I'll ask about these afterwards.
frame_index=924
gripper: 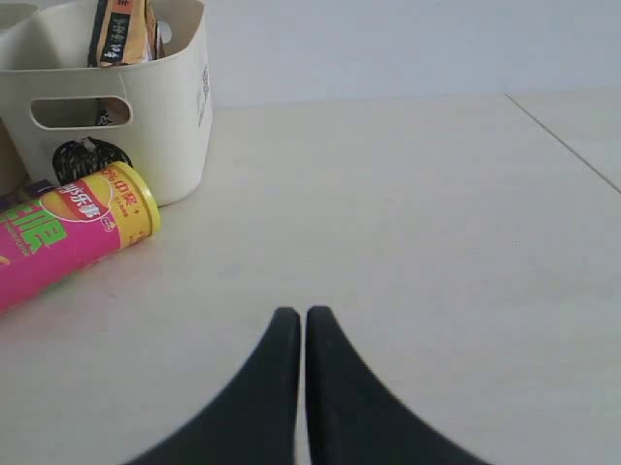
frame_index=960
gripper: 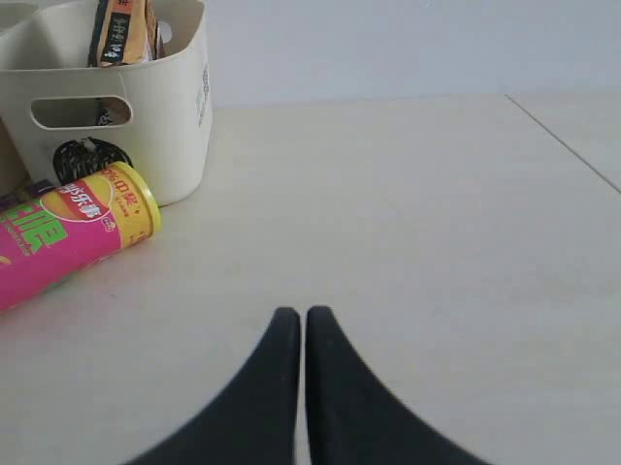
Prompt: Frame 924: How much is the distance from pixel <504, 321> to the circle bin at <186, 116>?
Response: The direct distance between pixel <504, 321> and the circle bin at <186, 116> works out to 31.5 centimeters.

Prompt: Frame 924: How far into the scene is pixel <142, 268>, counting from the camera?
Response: Along the camera's viewing axis, pixel <142, 268> is 39.7 centimeters out.

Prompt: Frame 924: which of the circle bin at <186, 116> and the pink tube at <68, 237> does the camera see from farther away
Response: Between the circle bin at <186, 116> and the pink tube at <68, 237>, the one lying at greater depth is the circle bin.

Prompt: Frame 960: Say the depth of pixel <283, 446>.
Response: Pixel <283, 446> lies at roughly 6.3 centimeters from the camera.

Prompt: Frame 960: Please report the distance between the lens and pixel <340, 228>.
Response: The camera sees pixel <340, 228> at a depth of 43.5 centimeters.

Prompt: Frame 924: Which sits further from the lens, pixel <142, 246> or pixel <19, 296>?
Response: Between pixel <19, 296> and pixel <142, 246>, the greater distance from the camera belongs to pixel <142, 246>.

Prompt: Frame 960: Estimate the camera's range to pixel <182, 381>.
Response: Pixel <182, 381> lies at roughly 30.8 centimeters from the camera.

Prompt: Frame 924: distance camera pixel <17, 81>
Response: The z-distance from the camera to pixel <17, 81> is 37.5 centimeters.

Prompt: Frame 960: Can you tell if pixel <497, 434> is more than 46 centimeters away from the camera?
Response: no

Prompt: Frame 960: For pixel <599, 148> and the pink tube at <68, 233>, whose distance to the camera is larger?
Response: Comparing the pink tube at <68, 233> and pixel <599, 148>, the more distant object is pixel <599, 148>.

